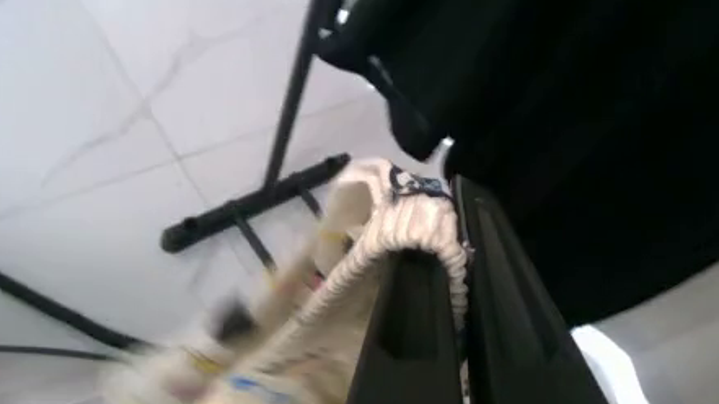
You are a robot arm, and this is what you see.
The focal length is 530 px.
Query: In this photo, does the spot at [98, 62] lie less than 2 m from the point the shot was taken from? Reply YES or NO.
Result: YES.
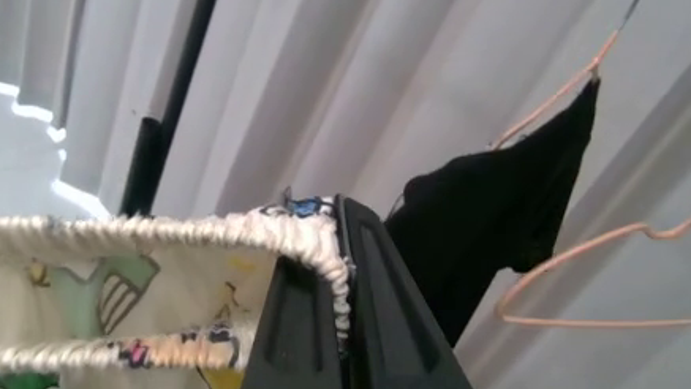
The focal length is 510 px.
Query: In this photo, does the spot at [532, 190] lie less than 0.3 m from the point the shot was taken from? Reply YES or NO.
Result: NO.
